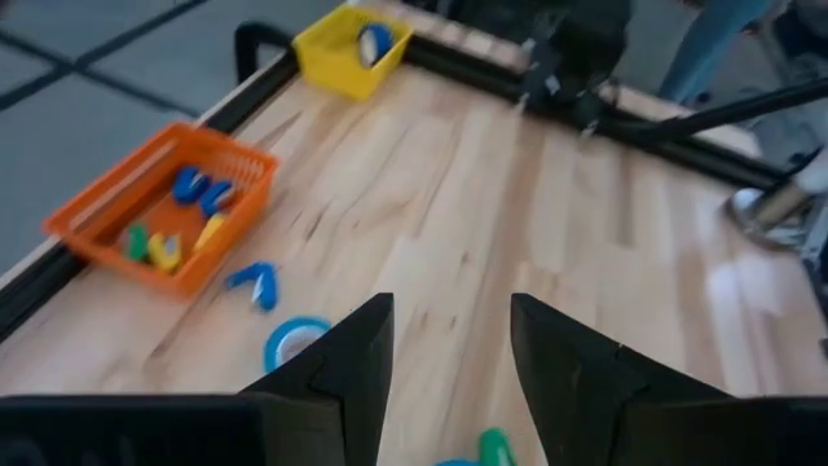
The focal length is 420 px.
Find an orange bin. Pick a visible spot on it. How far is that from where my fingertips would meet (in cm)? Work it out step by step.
Where the fingertips would meet: pixel (455, 310), depth ≈ 11.0 cm
Orange bin: pixel (127, 199), depth ≈ 36.5 cm
Ahead = object depth - fingertip depth = 36.5 - 11.0 = 25.5 cm
Right of the fingertips ≈ -26.5 cm
Down from the fingertips ≈ -5.2 cm
Total distance = sqrt(ahead^2 + right^2 + down^2) = sqrt(25.5^2 + (-26.5)^2 + (-5.2)^2) = 37.1 cm
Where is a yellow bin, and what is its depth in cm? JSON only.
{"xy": [317, 39], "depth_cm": 57.1}
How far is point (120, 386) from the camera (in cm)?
29.8
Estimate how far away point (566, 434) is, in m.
0.08
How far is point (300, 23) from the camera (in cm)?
229.1
